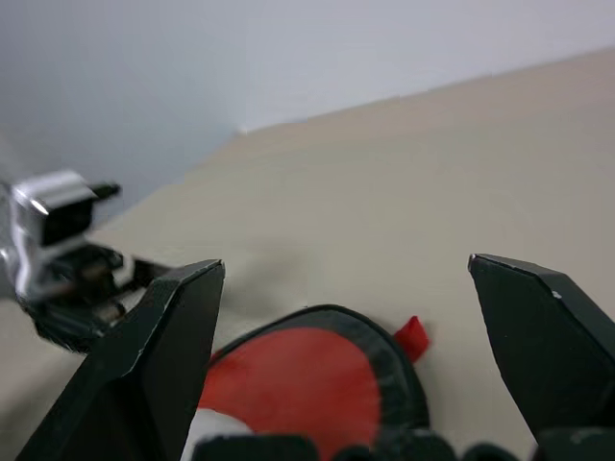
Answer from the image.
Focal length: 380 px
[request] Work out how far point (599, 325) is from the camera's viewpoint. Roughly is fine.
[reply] 6 centimeters
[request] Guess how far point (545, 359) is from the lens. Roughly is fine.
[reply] 7 centimeters
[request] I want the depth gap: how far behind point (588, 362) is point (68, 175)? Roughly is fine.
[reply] 21 centimeters
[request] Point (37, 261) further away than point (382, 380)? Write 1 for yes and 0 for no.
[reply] 1
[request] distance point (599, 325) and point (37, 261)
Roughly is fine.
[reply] 30 centimeters
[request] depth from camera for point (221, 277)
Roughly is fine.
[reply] 10 centimeters
